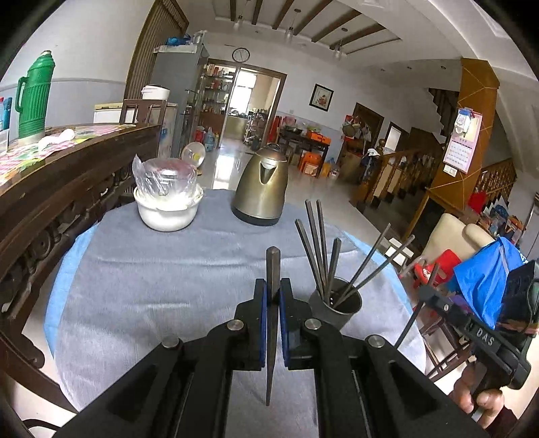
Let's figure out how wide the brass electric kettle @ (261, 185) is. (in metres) about 0.136m
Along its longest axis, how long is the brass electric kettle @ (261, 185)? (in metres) about 0.232m
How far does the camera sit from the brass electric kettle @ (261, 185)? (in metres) about 0.550m
